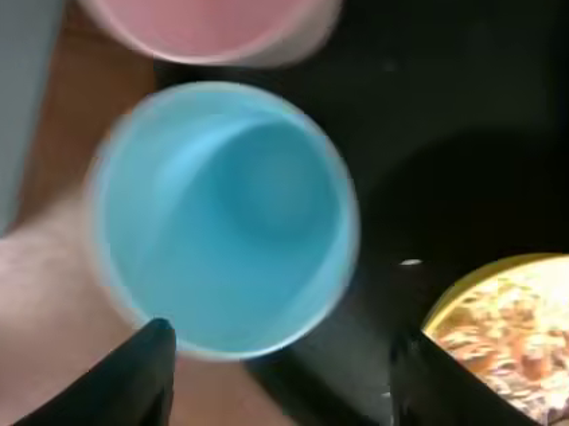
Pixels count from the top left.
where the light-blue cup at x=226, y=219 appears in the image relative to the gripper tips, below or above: above
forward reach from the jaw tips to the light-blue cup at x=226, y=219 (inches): 3.4
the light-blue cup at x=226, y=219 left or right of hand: left
